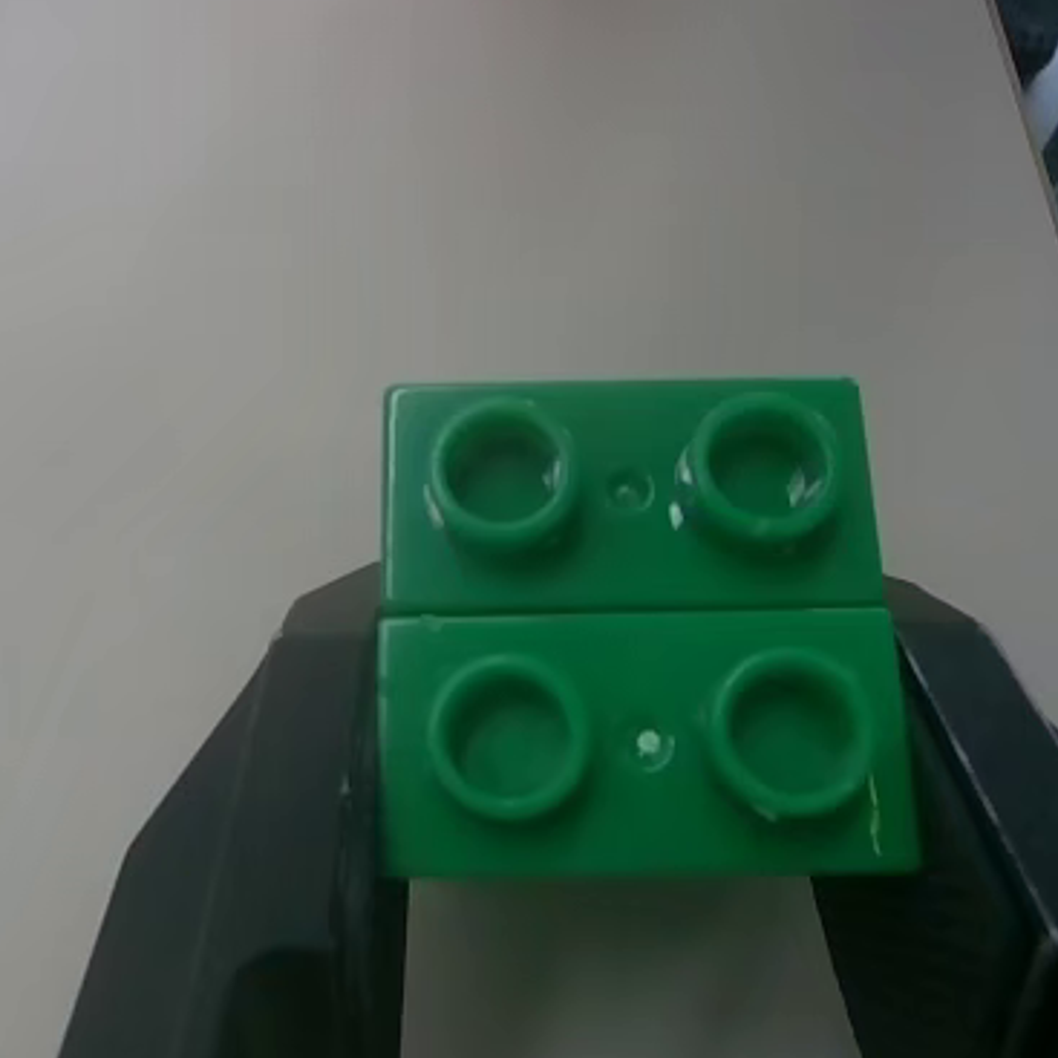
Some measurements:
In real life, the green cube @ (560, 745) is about 3 cm long.
